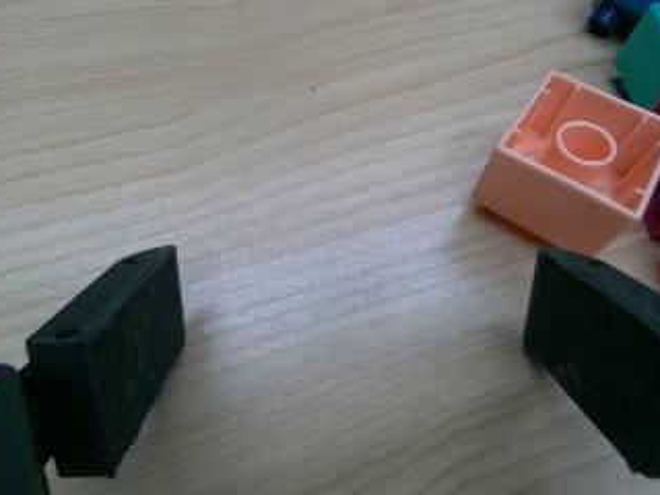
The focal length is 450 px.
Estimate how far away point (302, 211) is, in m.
0.119
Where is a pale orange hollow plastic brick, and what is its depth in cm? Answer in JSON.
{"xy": [574, 170], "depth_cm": 9.9}
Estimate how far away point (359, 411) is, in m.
0.095
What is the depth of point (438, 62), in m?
0.146
